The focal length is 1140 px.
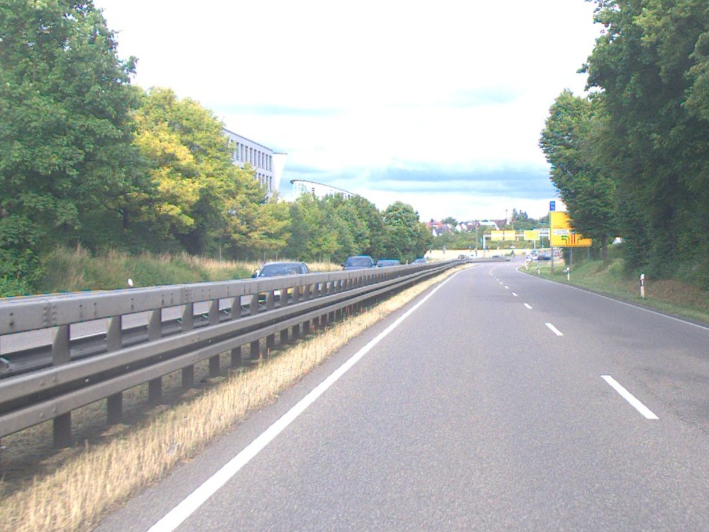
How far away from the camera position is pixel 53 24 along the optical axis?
41303 millimetres

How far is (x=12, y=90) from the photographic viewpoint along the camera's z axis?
4021 cm

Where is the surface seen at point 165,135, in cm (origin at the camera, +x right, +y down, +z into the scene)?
(-1267, -842, 7903)

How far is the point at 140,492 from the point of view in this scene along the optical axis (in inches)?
297

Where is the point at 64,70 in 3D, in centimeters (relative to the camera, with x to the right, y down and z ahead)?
(-1007, -654, 4124)

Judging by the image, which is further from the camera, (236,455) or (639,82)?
(639,82)

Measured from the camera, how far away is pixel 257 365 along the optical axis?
1599 centimetres

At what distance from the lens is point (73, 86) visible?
4120 centimetres

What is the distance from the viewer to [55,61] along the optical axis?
141 feet

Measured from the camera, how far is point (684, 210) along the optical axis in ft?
174

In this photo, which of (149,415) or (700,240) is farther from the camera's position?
(700,240)

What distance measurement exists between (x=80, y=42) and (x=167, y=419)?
33153 mm

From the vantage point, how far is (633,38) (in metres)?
44.5

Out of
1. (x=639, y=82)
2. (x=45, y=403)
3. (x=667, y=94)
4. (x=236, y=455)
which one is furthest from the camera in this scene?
(x=667, y=94)

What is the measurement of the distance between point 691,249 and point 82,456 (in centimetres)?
5094

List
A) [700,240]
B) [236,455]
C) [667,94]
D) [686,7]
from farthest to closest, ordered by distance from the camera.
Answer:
[700,240], [667,94], [686,7], [236,455]

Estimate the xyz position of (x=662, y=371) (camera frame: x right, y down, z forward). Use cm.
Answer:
(423, 139, 1532)

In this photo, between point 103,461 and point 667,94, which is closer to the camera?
point 103,461

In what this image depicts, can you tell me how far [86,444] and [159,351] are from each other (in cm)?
111

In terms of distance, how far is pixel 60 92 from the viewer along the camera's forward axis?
4200 centimetres

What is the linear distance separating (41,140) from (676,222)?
32676 millimetres

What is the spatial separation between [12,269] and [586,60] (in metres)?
22.1

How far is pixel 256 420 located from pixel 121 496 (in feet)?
11.9
